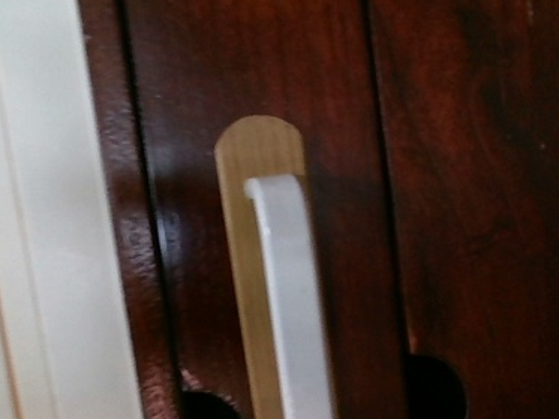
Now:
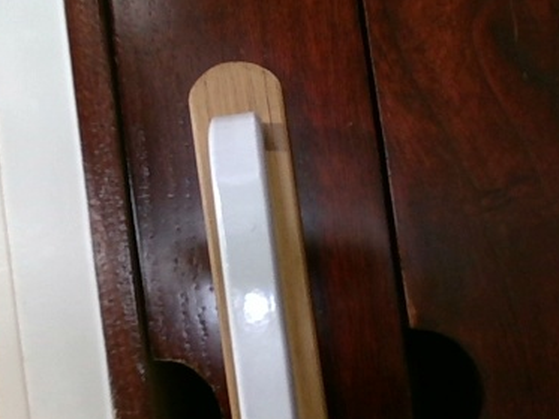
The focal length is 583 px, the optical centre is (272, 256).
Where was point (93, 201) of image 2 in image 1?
[122, 244]
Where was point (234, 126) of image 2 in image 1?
[279, 189]
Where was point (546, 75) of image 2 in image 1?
[525, 136]
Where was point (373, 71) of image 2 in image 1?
[384, 127]
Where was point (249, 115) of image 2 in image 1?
[290, 178]
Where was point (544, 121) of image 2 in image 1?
[523, 176]
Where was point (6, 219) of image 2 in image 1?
[29, 263]
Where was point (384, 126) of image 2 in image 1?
[392, 178]
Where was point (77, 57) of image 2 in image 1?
[100, 103]
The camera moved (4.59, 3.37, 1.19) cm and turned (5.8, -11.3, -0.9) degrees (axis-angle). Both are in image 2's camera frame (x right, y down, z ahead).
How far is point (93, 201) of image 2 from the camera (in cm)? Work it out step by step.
In image 1: (122, 244)
Lens distortion: small
With the camera's turn undone = (122, 244) rotated by (-5.8, 11.3, 0.9) degrees = (240, 301)
Shift in x = 240 - 93 = 147 px
Pixels from centre = 240 - 272 = -32 px
Depth = (focal length × move right - pixels from centre × move ahead) / shift = (583 × 4.59 - (-32) × 1.19) / 147 = (2675.97 - (-38.08)) / 147 = 2714.05 / 147 = 18.5 cm
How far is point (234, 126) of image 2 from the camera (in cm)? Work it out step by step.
In image 1: (279, 189)
Lens distortion: small
With the camera's turn undone = (279, 189) rotated by (-5.8, 11.3, 0.9) degrees = (396, 249)
Shift in x = 396 - 234 = 162 px
Pixels from centre = 396 - 272 = 124 px
Depth = (focal length × move right - pixels from centre × move ahead) / shift = (583 × 4.59 - 124 × 1.19) / 162 = (2675.97 - 147.56) / 162 = 2528.41 / 162 = 15.6 cm
